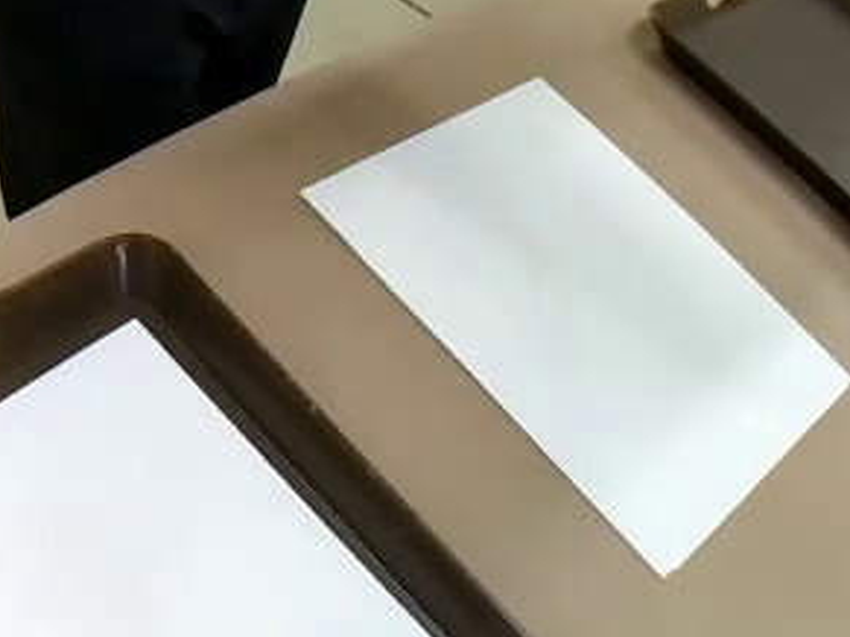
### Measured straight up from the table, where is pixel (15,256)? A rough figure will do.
0 cm

